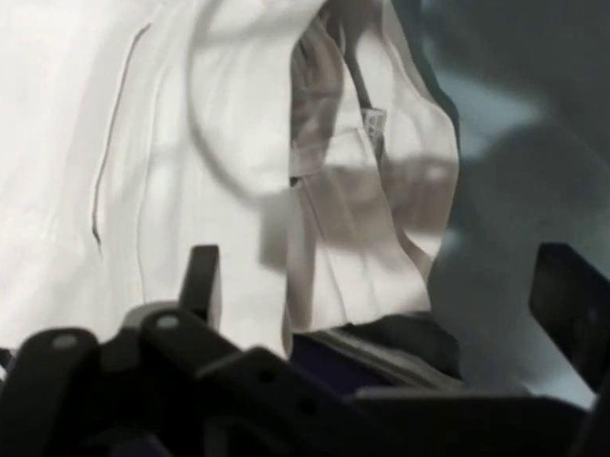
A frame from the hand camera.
Where along the depth axis is the shorts at (0, 139), counting from the camera, in cm? Format: JSON

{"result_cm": 32}

how far away is the shorts at (0, 139) from the surface at (322, 189)
Report lengths in cm. Format: JSON

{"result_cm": 18}

What is the depth value of the surface at (113, 253), in cm? Format: JSON

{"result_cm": 30}

Check which of the surface at (435, 406) and the surface at (322, 189) is farther from the camera. Format: JSON

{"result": "surface at (322, 189)"}

Quick one: depth of the surface at (333, 222), in cm? Format: JSON

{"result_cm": 29}

the depth at the surface at (25, 384), in cm? Format: JSON

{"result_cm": 9}

